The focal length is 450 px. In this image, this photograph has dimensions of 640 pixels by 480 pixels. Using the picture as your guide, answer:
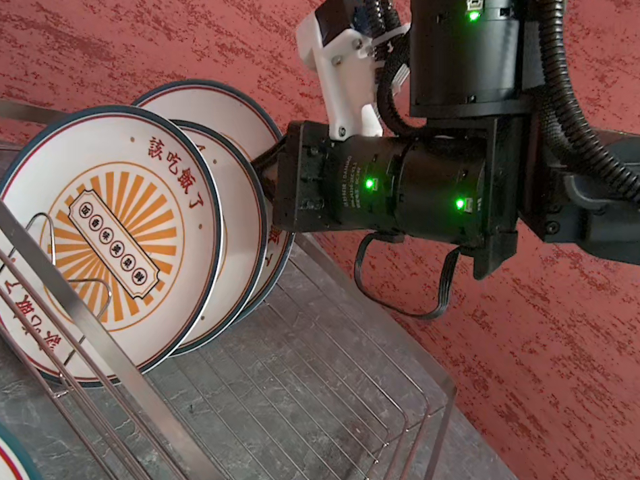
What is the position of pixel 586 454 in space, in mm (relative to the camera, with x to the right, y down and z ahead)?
(398, 301, 670)

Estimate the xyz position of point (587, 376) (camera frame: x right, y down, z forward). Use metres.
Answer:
(0.403, 0.193, 0.681)

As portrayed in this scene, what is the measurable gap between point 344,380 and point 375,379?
0.235ft

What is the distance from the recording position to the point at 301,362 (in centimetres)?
53.2

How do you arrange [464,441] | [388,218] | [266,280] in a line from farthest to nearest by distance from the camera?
[464,441] → [266,280] → [388,218]

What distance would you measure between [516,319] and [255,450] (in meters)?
0.523

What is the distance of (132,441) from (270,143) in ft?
0.770

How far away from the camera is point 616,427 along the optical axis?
25.77 inches

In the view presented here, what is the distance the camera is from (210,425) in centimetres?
37.6

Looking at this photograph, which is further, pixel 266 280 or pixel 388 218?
pixel 266 280

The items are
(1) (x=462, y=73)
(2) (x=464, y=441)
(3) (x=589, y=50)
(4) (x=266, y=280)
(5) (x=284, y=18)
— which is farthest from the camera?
(3) (x=589, y=50)

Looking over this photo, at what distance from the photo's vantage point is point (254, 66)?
69.4 cm

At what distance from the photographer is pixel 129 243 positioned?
0.309 meters

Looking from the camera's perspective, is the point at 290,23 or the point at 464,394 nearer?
the point at 290,23

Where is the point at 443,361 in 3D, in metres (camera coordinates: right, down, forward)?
(0.219, 0.203, 0.806)

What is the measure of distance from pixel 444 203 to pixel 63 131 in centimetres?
27.2

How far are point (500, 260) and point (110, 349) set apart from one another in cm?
21.0

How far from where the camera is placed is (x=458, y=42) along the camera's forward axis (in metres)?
0.217

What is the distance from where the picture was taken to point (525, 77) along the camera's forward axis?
0.730 feet

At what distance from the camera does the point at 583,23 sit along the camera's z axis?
0.735 metres

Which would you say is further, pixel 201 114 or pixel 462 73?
pixel 201 114

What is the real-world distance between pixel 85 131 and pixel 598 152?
320 millimetres

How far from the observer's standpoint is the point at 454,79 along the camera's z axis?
221mm
